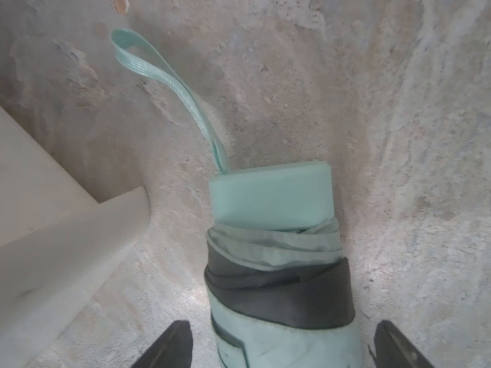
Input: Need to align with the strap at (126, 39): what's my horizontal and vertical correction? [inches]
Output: 2.9 in to the left / 3.6 in up
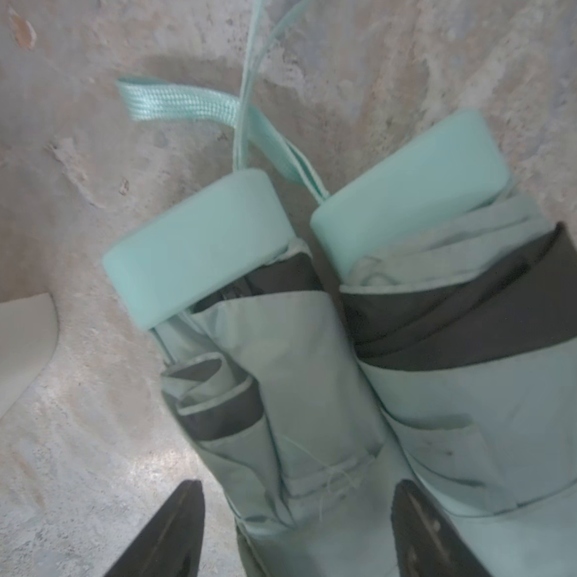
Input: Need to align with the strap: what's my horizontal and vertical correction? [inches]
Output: 1.8 in to the left / 3.7 in up
